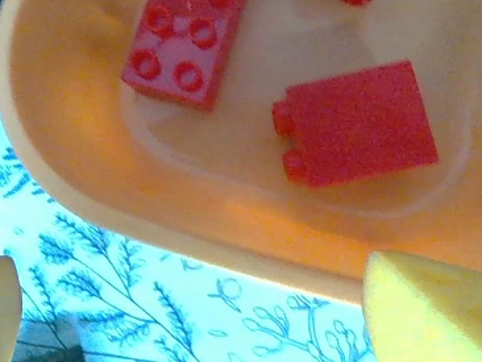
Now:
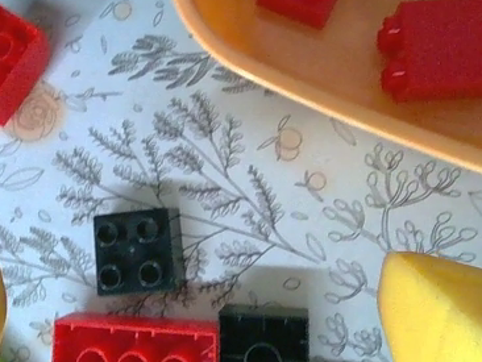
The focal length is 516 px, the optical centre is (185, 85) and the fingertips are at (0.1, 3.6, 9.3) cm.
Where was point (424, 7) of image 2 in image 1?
[314, 88]
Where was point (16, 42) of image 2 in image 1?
out of view
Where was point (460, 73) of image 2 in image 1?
[363, 161]
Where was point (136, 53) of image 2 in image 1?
[8, 164]
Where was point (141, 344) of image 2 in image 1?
out of view
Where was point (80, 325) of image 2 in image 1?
out of view
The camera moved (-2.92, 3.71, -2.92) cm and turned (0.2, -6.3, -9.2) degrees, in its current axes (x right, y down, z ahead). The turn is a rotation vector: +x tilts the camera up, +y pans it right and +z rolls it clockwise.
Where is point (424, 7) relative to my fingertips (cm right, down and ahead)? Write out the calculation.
In image 1: (314, 88)
Lens distortion: small
Corrected for the turn = (314, 88) rotated by (-0.2, 6.3, 9.2) degrees = (374, 116)
Parallax in y = 116 - 7 = 109 px
Pixels from centre = 116 - 85 = 31 px
Depth = (focal length * move down - pixels from centre * move ahead) / parallax = (516 * 3.71 - 31 * (-2.92)) / 109 = (1914.36 - (-90.52)) / 109 = 2004.88 / 109 = 18.4 cm
Right of the camera = (x - centre x) * depth / focal length = (424 - 185) * 18.4 / 516 = 8.5 cm
Down from the camera = (y - centre y) * depth / focal length = (7 - 85) * 18.4 / 516 = -2.8 cm
From the fingertips = (right, down, depth) - fingertips = (8.5, -2.8, 18.4) - (0.1, 3.6, 9.3) = (8.4, -6.4, 9.1) cm
Between the fingers? no
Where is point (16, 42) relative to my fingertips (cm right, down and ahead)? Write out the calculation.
In image 1: out of view, so can't triangulate
Estimated depth ~ 23.2 cm
Right of the camera = (x - centre x) * depth / focal length = (16 - 185) * 23.2 / 516 = -7.6 cm
Down from the camera = (y - centre y) * depth / focal length = (42 - 85) * 23.2 / 516 = -1.9 cm
From the fingertips = (right, down, depth) - fingertips = (-7.6, -1.9, 23.2) - (0.1, 3.6, 9.3) = (-7.7, -5.5, 13.9) cm
Between the fingers? no
